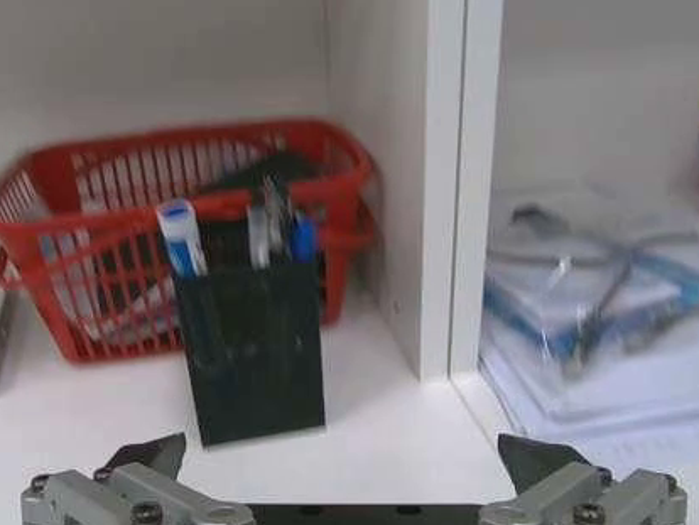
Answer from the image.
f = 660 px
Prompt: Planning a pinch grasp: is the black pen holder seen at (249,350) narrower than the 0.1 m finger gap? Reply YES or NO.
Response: YES

